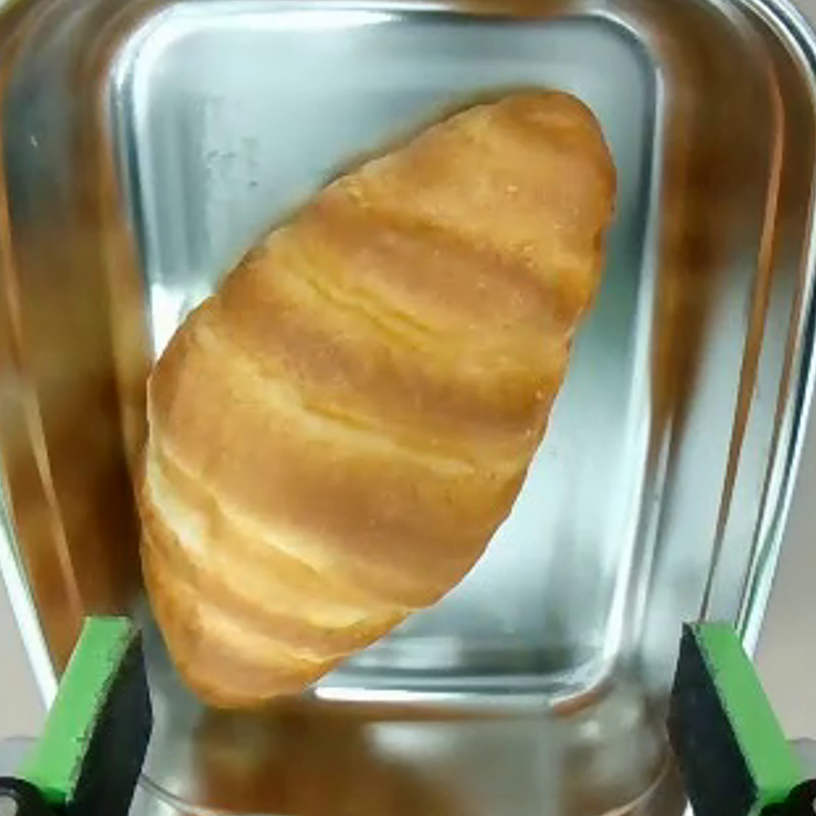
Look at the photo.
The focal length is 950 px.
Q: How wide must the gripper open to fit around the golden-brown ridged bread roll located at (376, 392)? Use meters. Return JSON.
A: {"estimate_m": 0.058}
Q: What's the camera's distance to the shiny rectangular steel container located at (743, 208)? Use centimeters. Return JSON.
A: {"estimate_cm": 13.8}
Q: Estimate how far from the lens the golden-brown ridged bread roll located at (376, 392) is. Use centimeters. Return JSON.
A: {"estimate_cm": 13.8}
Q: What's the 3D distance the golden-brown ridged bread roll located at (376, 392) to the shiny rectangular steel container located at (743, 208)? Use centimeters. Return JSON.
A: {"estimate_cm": 6.2}
